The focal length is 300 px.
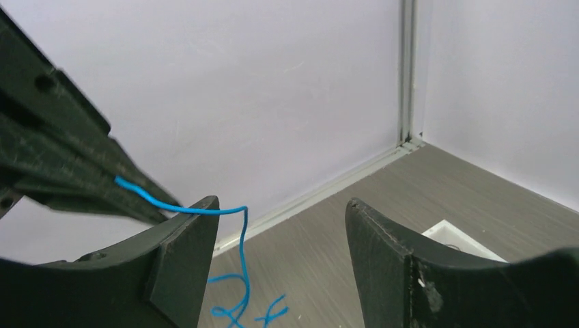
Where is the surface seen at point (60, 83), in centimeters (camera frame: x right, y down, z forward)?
(-9.9, -3.7, 12.8)

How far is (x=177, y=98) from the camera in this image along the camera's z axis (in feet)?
1.800

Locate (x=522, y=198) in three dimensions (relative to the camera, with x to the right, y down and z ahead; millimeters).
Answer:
(480, 63, 593)

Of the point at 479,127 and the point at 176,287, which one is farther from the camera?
the point at 479,127

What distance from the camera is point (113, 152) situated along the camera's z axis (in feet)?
0.447

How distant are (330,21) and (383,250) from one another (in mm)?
625

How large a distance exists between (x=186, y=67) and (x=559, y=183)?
2.423 feet

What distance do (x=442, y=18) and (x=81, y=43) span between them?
2.295 ft

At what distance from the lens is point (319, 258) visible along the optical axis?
0.583 meters

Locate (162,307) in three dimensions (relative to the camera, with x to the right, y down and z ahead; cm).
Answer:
(-3.5, 4.0, 8.3)

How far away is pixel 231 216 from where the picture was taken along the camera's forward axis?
2.437 feet

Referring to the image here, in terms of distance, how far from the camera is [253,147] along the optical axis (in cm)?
67.4

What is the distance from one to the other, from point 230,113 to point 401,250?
0.567 metres

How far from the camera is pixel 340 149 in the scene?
0.802m

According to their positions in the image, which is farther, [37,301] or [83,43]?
[83,43]

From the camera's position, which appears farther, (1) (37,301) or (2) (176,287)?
(2) (176,287)

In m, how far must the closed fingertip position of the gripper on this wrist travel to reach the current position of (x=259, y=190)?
0.594

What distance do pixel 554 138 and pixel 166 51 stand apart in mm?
720

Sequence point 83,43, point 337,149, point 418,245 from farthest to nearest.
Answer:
point 337,149
point 83,43
point 418,245

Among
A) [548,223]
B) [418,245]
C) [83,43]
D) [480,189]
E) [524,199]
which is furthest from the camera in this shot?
[480,189]

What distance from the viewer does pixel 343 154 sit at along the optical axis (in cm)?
81.5

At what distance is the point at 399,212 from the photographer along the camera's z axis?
626mm

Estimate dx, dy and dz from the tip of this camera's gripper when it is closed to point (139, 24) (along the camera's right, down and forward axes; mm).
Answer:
(-232, -247, 321)

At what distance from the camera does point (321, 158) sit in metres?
0.785

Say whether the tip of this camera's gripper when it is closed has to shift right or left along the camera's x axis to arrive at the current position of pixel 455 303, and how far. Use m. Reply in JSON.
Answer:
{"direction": "right", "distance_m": 0.035}

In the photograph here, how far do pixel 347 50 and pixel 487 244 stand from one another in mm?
484

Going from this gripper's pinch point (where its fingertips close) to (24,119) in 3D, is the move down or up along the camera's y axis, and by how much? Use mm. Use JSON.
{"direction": "up", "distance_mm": 38}
